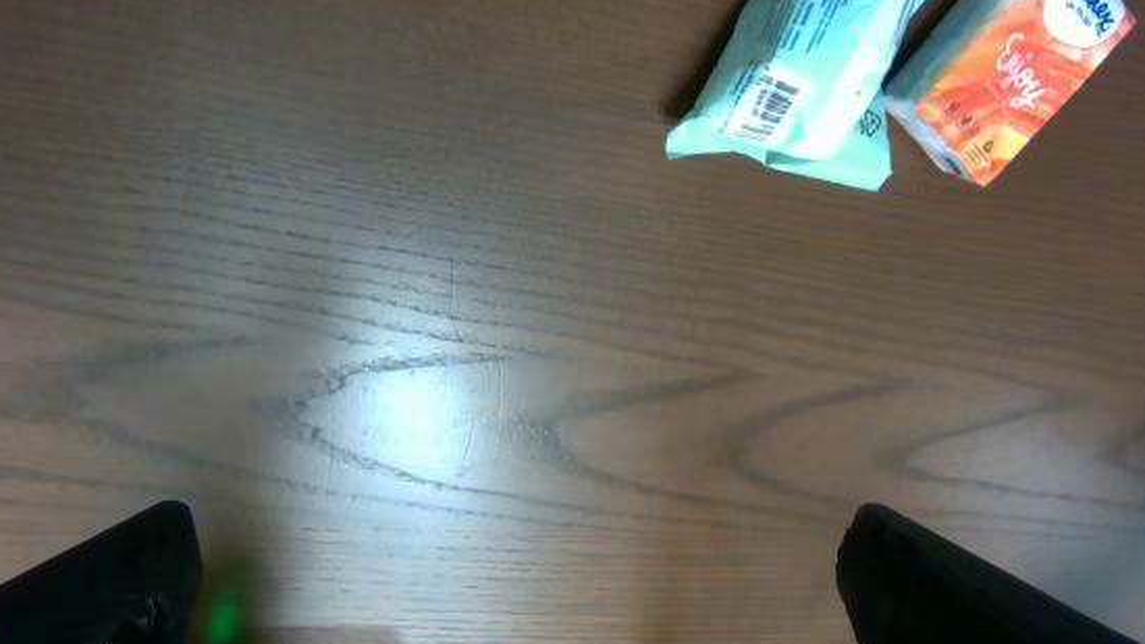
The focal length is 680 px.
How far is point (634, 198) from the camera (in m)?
0.269
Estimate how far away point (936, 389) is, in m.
0.337
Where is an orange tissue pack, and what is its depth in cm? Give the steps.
Pixel: (1040, 21)
Opposite edges: (958, 4), (1065, 99)
Span in the image = √((1065 - 958)² + (99 - 4)²) = 143 px
Physical span ≈ 5.0 cm
Distance from the camera = focal length · physical span / span in the image = 680 · 5.0 / 143 = 23.8 cm
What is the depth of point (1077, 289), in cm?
32.5
